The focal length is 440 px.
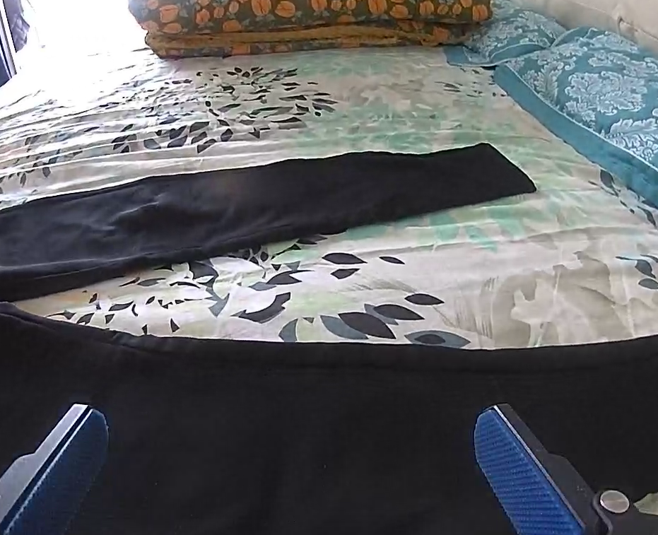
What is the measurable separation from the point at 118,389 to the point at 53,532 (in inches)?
8.93

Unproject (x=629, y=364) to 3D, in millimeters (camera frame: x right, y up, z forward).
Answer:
(250, -76, 291)

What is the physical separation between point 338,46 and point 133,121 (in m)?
0.617

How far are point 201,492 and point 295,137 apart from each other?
54.3cm

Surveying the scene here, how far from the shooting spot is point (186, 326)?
33.6 cm

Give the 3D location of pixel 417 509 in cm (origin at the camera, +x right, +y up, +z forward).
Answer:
(5.5, -14.1, 22.4)

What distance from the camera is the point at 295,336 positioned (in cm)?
33.4

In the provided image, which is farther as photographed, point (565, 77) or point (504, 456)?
point (565, 77)

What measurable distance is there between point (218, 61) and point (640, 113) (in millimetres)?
953

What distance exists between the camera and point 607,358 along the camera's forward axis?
300 millimetres

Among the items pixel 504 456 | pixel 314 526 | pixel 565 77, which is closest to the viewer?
pixel 504 456

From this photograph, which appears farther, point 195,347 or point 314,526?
point 195,347

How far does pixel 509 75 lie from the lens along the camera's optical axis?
865mm

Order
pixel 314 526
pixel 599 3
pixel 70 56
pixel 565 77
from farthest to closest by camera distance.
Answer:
1. pixel 70 56
2. pixel 599 3
3. pixel 565 77
4. pixel 314 526

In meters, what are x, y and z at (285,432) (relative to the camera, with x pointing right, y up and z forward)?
(-0.026, -0.103, 0.258)

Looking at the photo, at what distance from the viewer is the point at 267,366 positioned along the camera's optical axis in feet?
0.968

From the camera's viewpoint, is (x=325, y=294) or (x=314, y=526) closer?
(x=314, y=526)

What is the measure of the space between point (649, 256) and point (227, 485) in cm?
48.7

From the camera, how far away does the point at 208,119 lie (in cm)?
72.6

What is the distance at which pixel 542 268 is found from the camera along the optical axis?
397 mm

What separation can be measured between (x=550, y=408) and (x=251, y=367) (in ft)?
0.716

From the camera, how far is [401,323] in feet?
1.135

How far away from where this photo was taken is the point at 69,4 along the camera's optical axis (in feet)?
7.916
